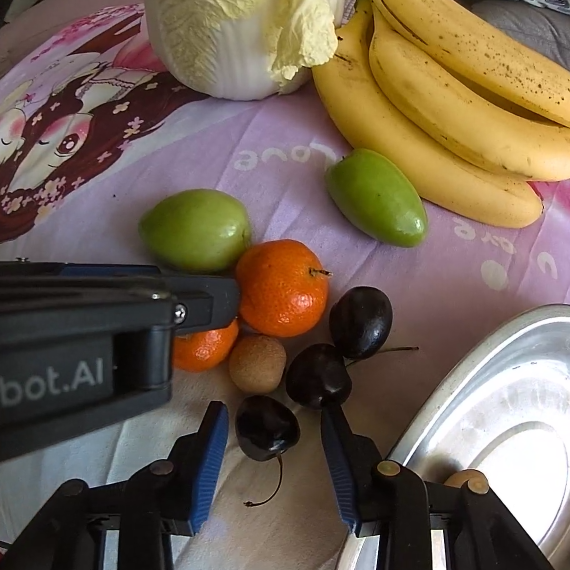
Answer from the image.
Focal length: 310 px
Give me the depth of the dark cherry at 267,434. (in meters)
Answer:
0.115 meters.
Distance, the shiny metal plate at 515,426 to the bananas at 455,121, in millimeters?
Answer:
163 millimeters.
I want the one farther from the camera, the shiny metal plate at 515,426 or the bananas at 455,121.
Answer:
The shiny metal plate.
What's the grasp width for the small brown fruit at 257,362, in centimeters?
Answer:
2.3 centimeters.
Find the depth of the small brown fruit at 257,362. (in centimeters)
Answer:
12.3 centimeters.
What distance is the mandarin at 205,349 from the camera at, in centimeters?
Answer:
11.9 centimeters.
